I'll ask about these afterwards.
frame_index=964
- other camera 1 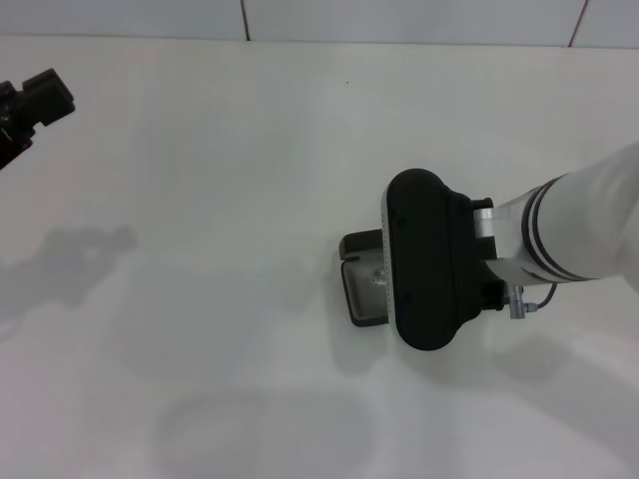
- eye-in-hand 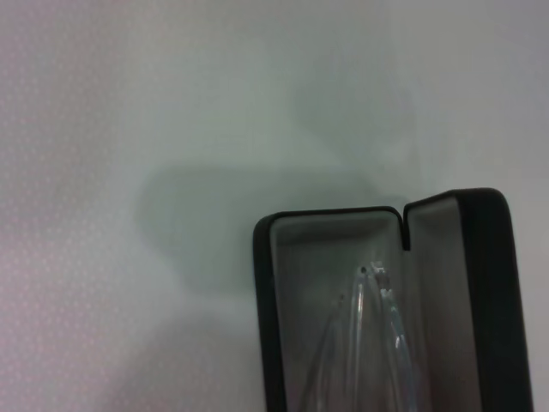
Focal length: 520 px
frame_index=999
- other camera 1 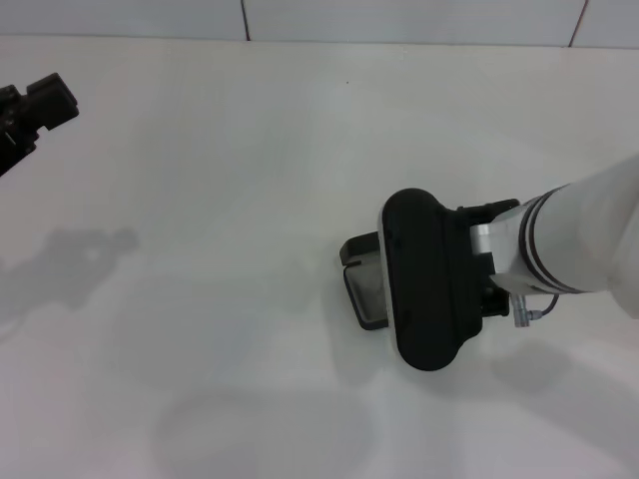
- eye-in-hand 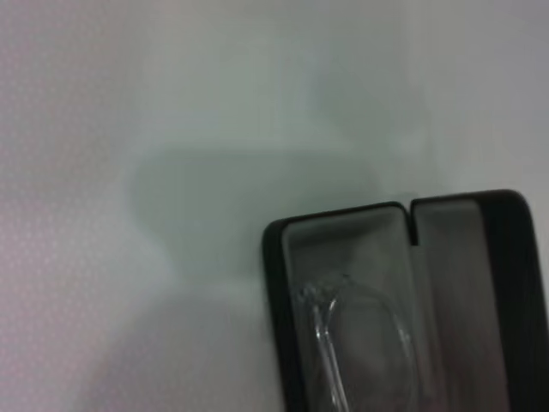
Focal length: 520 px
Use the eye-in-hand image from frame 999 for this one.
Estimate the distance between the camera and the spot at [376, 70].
22.5 centimetres.
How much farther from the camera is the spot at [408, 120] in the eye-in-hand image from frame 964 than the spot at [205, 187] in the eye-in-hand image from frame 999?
5.2 centimetres.
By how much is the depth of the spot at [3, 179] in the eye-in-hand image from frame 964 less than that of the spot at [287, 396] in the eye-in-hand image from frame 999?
3.1 centimetres.
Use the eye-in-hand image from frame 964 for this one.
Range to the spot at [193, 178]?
18.9 centimetres.
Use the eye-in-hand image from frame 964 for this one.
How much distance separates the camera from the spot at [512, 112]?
27.1 centimetres.
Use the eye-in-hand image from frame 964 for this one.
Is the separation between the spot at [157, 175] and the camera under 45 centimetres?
Yes.
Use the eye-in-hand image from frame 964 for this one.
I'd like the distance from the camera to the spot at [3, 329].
15.9 centimetres.
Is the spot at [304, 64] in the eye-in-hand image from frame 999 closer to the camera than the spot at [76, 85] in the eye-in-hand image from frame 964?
No.
